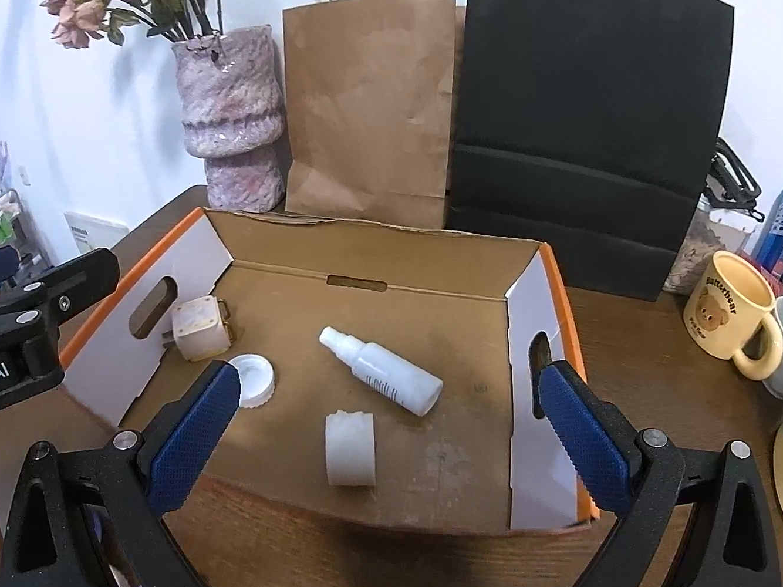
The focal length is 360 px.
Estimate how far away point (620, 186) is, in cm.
27.9
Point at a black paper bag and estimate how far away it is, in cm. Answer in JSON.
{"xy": [583, 116], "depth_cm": 25.9}
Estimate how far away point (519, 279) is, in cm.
30.6
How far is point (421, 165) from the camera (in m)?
0.37
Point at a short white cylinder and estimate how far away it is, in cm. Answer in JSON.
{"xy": [350, 448], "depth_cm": 17.0}
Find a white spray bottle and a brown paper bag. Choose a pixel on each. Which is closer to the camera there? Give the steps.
White spray bottle: at (384, 370), depth ~ 23.2 cm
Brown paper bag: at (365, 105), depth ~ 35.4 cm
Depths: 23.2 < 35.4
Answer: white spray bottle
